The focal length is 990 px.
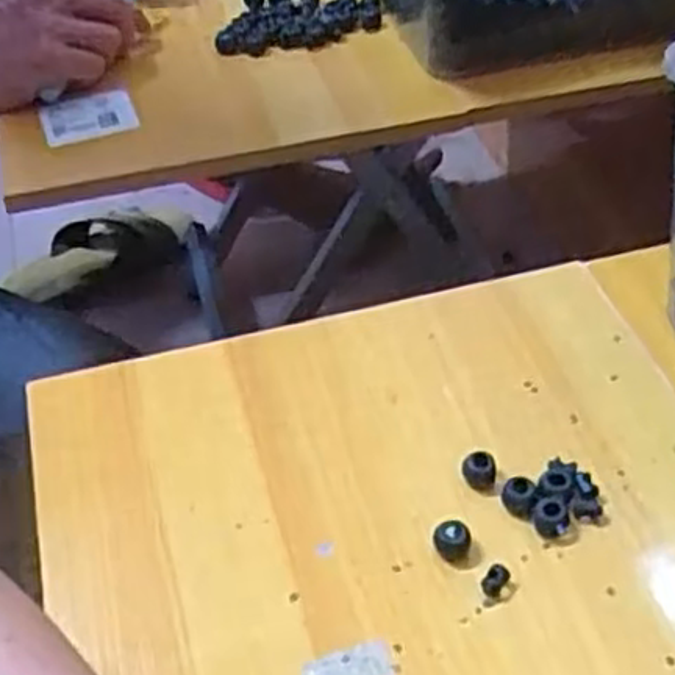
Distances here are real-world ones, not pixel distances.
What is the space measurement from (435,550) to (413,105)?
0.337 meters

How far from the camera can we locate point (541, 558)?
1.362 ft

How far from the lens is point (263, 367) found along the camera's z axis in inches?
19.38

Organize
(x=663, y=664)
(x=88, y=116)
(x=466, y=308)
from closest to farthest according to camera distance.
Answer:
(x=663, y=664)
(x=466, y=308)
(x=88, y=116)

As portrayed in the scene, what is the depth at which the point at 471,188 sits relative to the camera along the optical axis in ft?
4.677

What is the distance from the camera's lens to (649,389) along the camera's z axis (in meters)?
0.474

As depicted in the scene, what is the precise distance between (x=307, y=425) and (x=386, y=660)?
119 millimetres

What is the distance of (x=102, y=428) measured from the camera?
1.513 ft

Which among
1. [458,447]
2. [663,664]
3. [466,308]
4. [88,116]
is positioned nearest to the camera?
[663,664]

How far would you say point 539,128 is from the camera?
1.395m

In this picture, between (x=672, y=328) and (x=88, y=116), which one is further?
(x=88, y=116)

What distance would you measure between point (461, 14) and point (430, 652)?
450 mm

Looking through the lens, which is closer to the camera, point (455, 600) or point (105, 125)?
point (455, 600)

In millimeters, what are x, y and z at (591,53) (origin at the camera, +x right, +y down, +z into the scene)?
(180, -201, 689)

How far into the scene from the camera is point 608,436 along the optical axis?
1.496ft

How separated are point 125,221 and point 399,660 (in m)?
0.964

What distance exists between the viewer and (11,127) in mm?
649

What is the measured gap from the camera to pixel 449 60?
0.677 meters

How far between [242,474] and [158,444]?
4.3 cm

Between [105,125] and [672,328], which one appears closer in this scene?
[672,328]

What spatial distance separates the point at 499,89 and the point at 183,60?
0.223m

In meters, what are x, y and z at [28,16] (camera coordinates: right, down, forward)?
(-0.197, -0.206, 0.630)

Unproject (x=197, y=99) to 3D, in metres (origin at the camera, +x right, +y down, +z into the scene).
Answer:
(-0.095, -0.163, 0.672)
